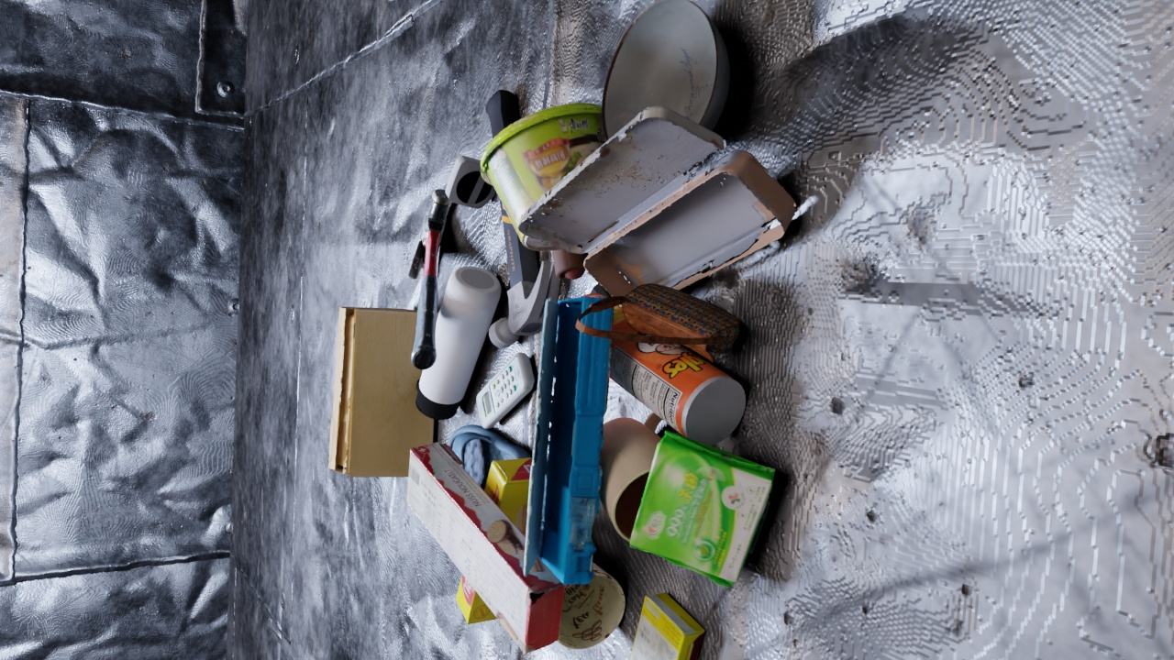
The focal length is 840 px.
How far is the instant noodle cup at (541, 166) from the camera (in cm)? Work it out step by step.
Opposite edges: (517, 120), (517, 231)
Physical size ≈ 11.0 cm
Apparent size = 231 − 120 = 111 px
Distance from the camera = focal length × physical size ÷ apparent size = 840 × 11.0 ÷ 111 = 83.2 cm
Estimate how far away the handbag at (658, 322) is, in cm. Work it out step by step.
Opposite edges: (579, 317), (740, 335)
Physical size ≈ 12.6 cm
Apparent size = √((740 − 579)² + (335 − 317)²) = 162 px
Distance from the camera = focal length × physical size ÷ apparent size = 840 × 12.6 ÷ 162 = 65.3 cm
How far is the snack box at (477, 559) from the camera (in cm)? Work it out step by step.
Opposite edges: (410, 450), (558, 635)
Physical size ≈ 24.4 cm
Apparent size = √((558 − 410)² + (635 − 450)²) = 237 px
Distance from the camera = focal length × physical size ÷ apparent size = 840 × 24.4 ÷ 237 = 86.5 cm
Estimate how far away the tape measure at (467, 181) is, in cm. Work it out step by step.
Opposite edges: (470, 157), (471, 207)
Physical size ≈ 6.5 cm
Apparent size = √((471 − 470)² + (207 − 157)²) = 50 px
Distance from the camera = focal length × physical size ÷ apparent size = 840 × 6.5 ÷ 50 = 109.2 cm
